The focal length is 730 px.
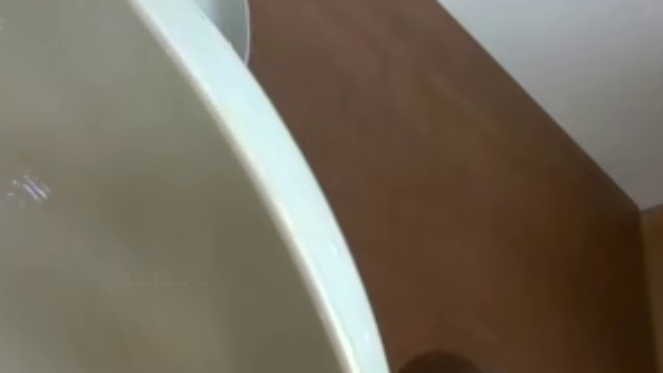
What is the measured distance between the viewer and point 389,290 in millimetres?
467

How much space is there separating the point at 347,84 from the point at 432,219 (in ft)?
0.378

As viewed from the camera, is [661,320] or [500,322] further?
[661,320]

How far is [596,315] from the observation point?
2.235ft

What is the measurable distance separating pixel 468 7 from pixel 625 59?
162mm

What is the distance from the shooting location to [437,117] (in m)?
0.583

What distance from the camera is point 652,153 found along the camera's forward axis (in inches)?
30.47

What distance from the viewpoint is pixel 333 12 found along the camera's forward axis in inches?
20.70

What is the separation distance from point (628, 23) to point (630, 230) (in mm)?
277

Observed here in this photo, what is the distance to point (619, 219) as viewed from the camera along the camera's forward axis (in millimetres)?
804

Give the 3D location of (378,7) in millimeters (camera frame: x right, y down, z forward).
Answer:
(38, -139, 573)

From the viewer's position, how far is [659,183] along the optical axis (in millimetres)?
812

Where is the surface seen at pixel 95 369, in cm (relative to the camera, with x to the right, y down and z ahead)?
(-4.0, 3.1, 12.6)

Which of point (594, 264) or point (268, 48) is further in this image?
point (594, 264)

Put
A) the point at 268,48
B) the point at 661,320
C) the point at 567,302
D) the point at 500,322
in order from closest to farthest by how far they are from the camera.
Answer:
the point at 268,48
the point at 500,322
the point at 567,302
the point at 661,320

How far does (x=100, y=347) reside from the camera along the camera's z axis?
124mm

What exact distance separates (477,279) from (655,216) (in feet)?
1.288

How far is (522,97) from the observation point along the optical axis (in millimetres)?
718

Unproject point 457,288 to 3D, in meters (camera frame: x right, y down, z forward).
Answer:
(0.092, 0.075, 0.525)

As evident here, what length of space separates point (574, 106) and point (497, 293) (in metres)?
0.266

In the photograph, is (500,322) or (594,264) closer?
(500,322)

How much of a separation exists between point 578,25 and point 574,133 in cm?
15.0

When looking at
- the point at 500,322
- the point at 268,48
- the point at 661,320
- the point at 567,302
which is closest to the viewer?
the point at 268,48
